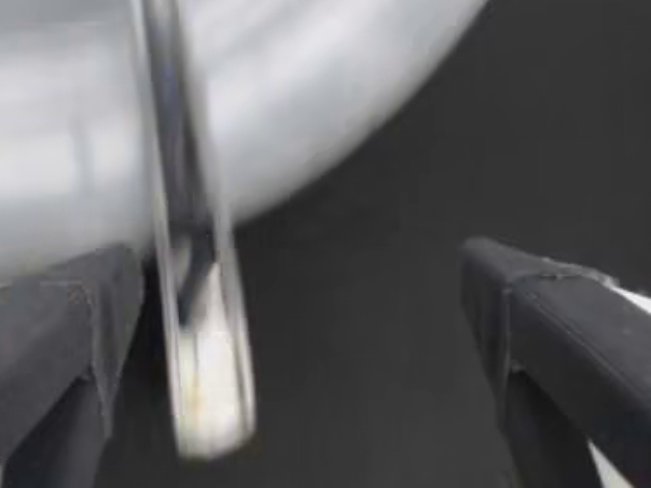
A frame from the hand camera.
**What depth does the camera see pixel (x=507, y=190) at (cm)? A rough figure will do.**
24 cm or so.

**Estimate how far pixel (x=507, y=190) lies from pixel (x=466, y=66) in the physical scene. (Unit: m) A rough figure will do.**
Best guess: 0.03 m.

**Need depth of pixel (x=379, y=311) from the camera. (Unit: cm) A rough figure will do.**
23 cm or so.

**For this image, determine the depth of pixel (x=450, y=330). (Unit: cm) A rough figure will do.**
Roughly 24 cm from the viewpoint.

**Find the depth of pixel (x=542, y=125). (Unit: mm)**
237 mm or so.

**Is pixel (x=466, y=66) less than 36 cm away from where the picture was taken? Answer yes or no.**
Yes

